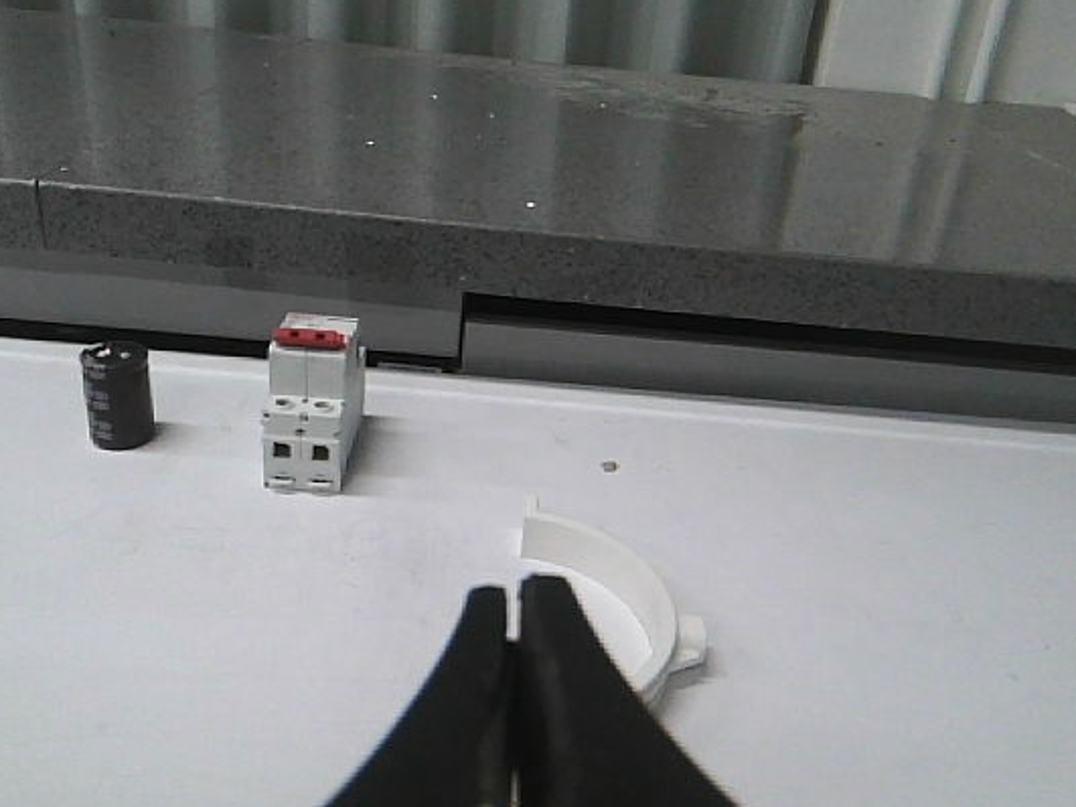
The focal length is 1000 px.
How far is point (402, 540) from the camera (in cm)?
44.4
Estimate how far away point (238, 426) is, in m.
0.52
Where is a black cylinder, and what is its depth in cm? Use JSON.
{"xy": [114, 368], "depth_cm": 46.5}
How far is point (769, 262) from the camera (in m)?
0.54
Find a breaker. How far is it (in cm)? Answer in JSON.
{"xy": [313, 410], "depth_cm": 45.3}
